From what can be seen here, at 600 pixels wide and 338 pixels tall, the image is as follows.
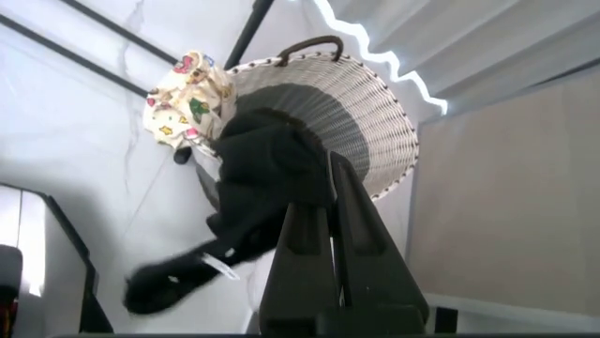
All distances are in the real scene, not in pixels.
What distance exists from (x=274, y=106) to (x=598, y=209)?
3.083ft

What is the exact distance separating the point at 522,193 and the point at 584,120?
0.950 feet

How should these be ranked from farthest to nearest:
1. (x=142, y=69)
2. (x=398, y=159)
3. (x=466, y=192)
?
(x=466, y=192), (x=142, y=69), (x=398, y=159)

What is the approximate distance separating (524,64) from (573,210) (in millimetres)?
596

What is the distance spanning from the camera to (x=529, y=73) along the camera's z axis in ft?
3.789

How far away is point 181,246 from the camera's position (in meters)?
0.839

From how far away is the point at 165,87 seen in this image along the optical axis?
0.437 metres

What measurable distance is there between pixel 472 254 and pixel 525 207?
0.224 meters

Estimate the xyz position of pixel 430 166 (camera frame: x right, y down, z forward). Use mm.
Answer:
(580, -15, 1318)

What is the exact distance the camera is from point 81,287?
20.78 inches

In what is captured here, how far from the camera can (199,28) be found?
39.56 inches

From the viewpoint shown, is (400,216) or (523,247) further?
(400,216)

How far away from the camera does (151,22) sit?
932 millimetres

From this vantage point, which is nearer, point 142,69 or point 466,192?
point 142,69

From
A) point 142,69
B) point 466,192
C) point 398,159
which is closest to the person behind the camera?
point 398,159

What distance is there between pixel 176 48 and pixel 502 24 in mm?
1120

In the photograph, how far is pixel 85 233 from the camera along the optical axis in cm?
74.5

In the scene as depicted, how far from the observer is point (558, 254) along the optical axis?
0.849 meters

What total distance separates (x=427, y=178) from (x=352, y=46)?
66.5 centimetres

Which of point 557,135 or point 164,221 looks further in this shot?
point 557,135

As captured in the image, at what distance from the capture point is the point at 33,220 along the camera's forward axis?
1.647 ft

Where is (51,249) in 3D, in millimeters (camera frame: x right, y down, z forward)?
(-417, 134, 508)

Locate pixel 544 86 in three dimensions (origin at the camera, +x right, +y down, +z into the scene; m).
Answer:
(0.898, -0.303, 1.089)
